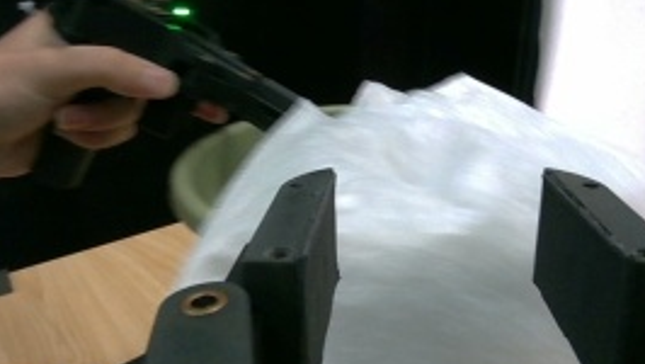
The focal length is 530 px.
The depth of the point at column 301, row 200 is 3.6 inches.
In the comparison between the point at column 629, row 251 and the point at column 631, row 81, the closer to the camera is the point at column 629, row 251.
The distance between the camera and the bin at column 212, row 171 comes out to 11.4 inches.
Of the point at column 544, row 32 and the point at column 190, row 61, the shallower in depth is the point at column 190, row 61.
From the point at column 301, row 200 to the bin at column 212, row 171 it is 8.1 inches.
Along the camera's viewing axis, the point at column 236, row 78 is 10.5 inches out.
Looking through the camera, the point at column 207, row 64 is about 10.3 inches away.
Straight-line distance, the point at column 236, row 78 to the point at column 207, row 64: 0.6 inches.
